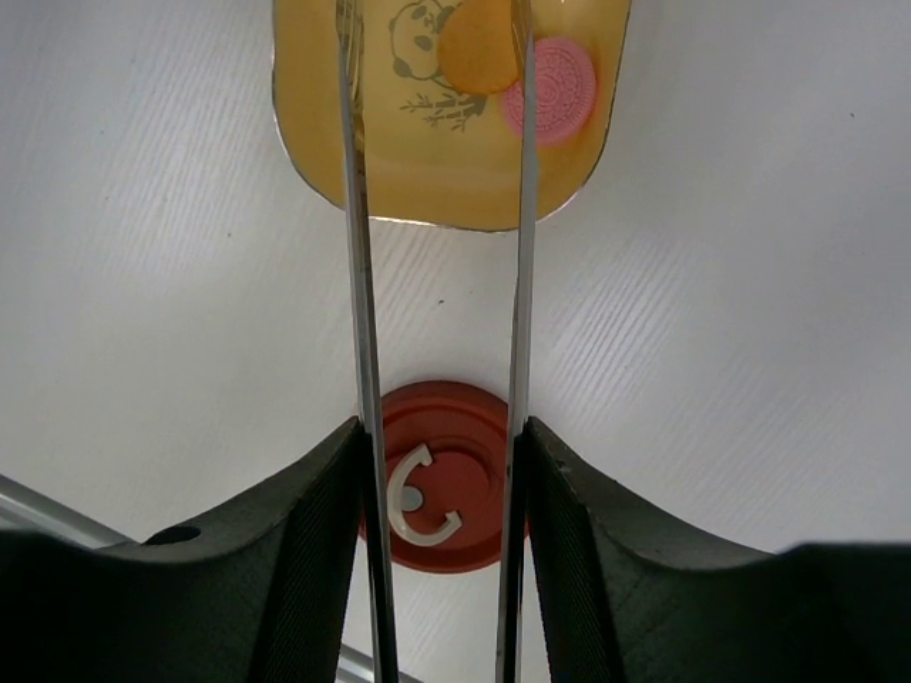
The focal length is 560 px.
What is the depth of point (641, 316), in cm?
28.9
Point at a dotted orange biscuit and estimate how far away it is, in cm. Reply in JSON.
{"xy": [476, 56], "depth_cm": 24.8}
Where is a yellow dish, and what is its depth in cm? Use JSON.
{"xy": [441, 145], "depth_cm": 26.7}
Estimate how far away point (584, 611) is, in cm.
7.5
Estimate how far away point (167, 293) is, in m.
0.304
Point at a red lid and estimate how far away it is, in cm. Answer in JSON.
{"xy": [453, 419], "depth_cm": 30.2}
